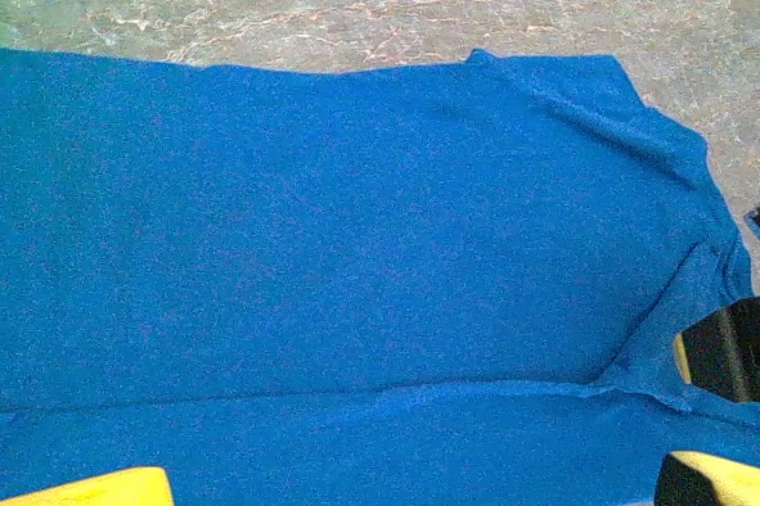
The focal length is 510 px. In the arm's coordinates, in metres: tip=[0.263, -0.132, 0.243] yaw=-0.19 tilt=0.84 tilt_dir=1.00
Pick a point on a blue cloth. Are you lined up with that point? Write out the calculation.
Blue cloth: pixel (378, 303)
Spot straight below the gripper: (267, 463)
Offset right in the picture ≈ 0.065 m
Offset up in the picture ≈ 0.104 m
Picture right, in the arm's axes = (cos(yaw), sin(yaw)) = (cos(-0.19), sin(-0.19)) = (0.982, -0.189)
Picture up, in the arm's axes = (-sin(yaw), cos(yaw)) = (0.189, 0.982)
Move = offset right * picture right + offset up * picture up = 0.065 * (0.982, -0.189) + 0.104 * (0.189, 0.982) = (0.083, 0.090) m
Goal = tip + move = (0.263, -0.132) + (0.083, 0.090) = (0.346, -0.042) m
Length of the move = sqrt(0.083^2 + 0.090^2) = 0.122 m
Lined up (within 0.02 m)? 0.122 >= 0.02, so no
